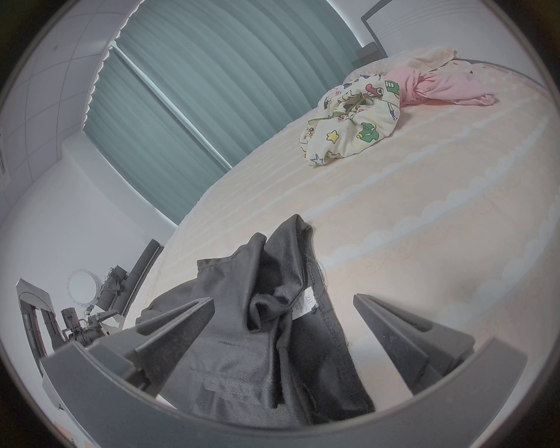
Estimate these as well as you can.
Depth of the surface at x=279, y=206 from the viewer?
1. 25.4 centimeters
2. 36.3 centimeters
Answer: 1
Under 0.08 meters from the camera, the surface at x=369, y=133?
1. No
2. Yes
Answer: 1
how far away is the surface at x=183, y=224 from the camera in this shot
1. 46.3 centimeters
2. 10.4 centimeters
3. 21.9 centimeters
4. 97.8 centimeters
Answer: 4
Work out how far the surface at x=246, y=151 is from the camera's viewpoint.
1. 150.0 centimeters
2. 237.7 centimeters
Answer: 1
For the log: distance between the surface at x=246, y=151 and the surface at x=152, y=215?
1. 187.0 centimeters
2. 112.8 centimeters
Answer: 1
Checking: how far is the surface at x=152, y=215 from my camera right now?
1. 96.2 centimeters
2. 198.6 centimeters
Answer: 2
